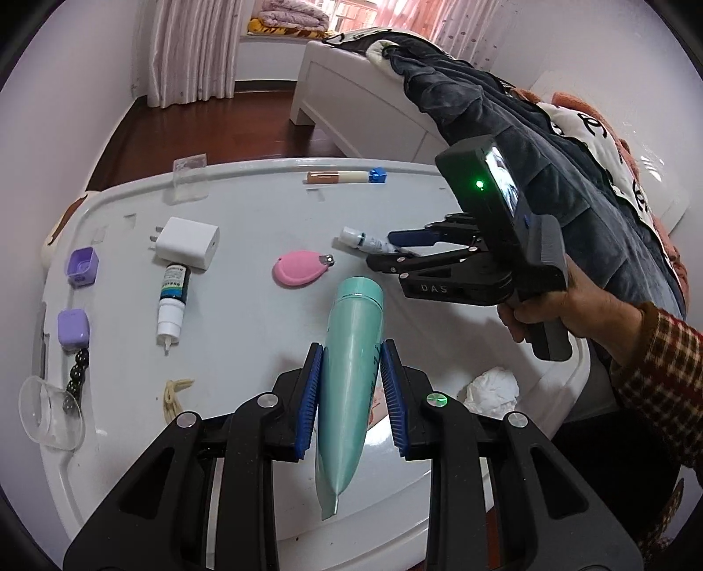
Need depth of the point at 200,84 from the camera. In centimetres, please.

112.2 centimetres

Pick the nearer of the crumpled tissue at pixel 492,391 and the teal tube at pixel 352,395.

the teal tube

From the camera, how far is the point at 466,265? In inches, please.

7.0 inches

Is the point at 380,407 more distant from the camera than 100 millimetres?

yes

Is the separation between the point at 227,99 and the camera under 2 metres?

yes

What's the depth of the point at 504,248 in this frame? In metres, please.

0.150 metres

